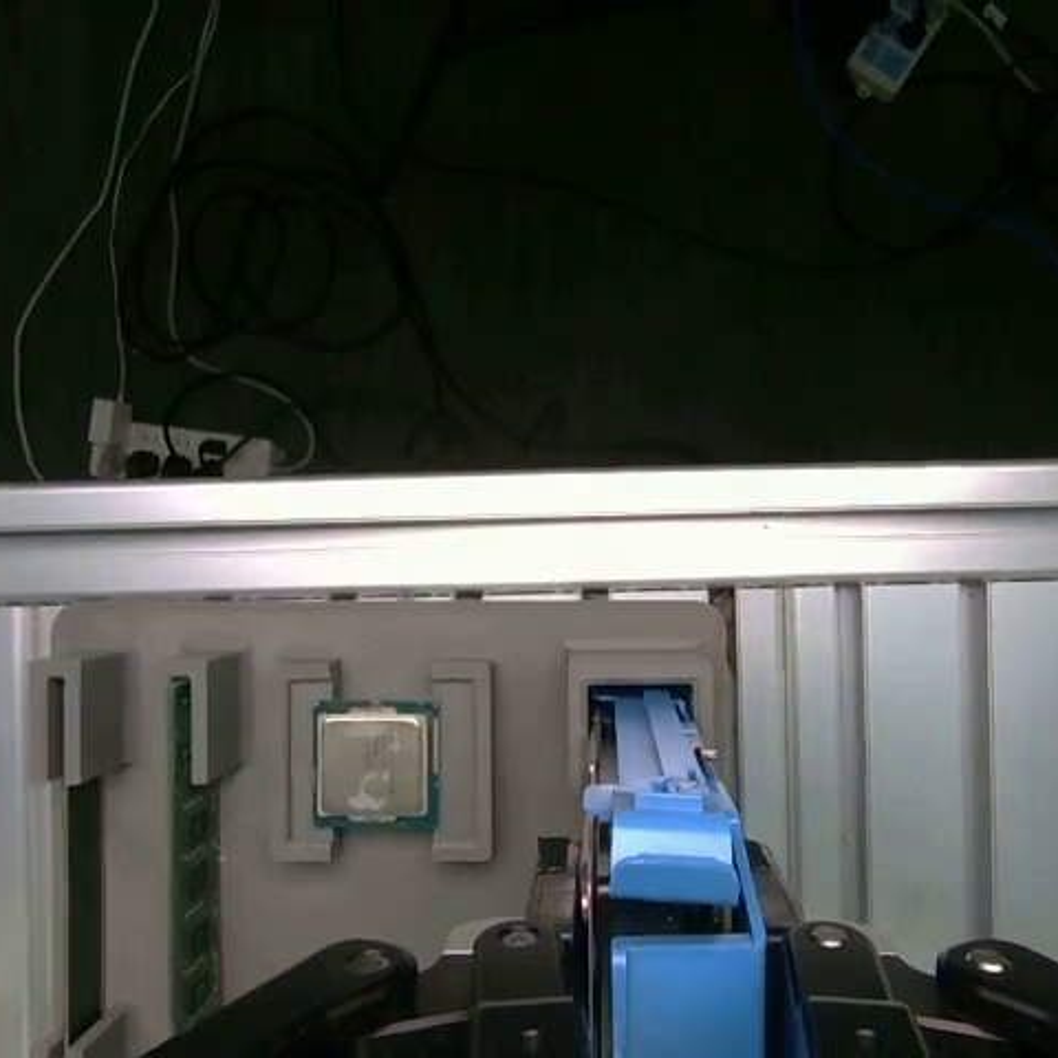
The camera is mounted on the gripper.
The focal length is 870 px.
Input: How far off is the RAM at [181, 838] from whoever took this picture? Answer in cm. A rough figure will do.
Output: 25
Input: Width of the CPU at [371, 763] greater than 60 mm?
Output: No
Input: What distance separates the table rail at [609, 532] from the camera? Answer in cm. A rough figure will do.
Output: 28
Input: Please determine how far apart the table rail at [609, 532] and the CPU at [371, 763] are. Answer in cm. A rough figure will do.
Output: 10
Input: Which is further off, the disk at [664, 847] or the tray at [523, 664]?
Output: tray
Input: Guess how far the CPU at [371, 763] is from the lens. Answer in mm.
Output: 259
